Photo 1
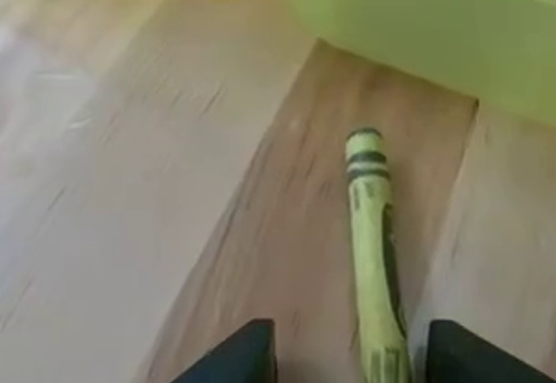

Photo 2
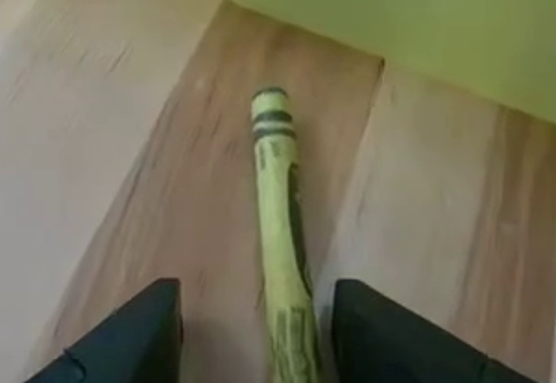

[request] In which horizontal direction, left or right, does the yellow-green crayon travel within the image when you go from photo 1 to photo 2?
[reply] Left.
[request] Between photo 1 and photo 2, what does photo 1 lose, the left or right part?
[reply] Right.
